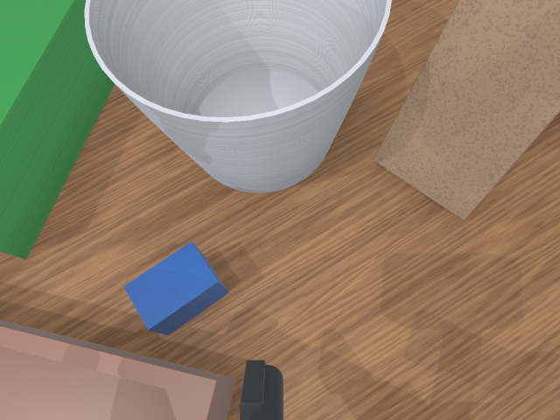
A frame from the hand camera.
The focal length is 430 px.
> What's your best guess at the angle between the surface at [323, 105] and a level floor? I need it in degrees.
82
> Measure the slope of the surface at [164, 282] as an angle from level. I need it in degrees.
0
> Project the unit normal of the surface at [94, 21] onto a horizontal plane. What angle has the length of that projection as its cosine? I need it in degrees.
7
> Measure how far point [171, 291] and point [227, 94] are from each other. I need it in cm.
13.9
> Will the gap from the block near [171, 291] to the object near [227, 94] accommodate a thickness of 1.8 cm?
yes
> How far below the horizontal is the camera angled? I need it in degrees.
69
